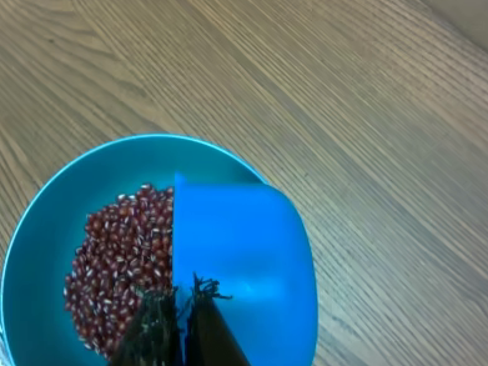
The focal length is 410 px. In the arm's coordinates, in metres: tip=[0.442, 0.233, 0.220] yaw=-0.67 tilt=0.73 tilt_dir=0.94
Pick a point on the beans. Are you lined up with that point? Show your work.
Beans: at (115, 269)
Where the gripper would land if it went straight down: (200, 297)
Gap right in the picture ≈ -0.056 m
Gap up in the picture ≈ 0.019 m
Picture right, in the arm's axes = (cos(yaw), sin(yaw)) = (cos(-0.67), sin(-0.67)) = (0.784, -0.621)
Picture up, in the arm's axes = (-sin(yaw), cos(yaw)) = (0.621, 0.784)
Move = gap right × picture right + gap up × picture up = -0.056 × (0.784, -0.621) + 0.019 × (0.621, 0.784) = (-0.032, 0.050) m
New position = tip + move = (0.442, 0.233) + (-0.032, 0.050) = (0.410, 0.283) m
Length of the move = √((-0.032)² + 0.050²) = 0.059 m
Lined up (within 0.02 m)? 0.059 ≥ 0.02, so no
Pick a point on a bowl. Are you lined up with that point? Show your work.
Bowl: at (30, 279)
Where the gripper would land if it went straight down: (200, 297)
Gap right in the picture ≈ -0.101 m
Gap up in the picture ≈ 0.011 m
Picture right, in the arm's axes = (cos(yaw), sin(yaw)) = (cos(-0.67), sin(-0.67)) = (0.784, -0.621)
Picture up, in the arm's axes = (-sin(yaw), cos(yaw)) = (0.621, 0.784)
Move = gap right × picture right + gap up × picture up = -0.101 × (0.784, -0.621) + 0.011 × (0.621, 0.784) = (-0.072, 0.071) m
New position = tip + move = (0.442, 0.233) + (-0.072, 0.071) = (0.370, 0.304) m
Length of the move = √((-0.072)² + 0.071²) = 0.101 m
Lined up (within 0.02 m)? 0.101 ≥ 0.02, so no
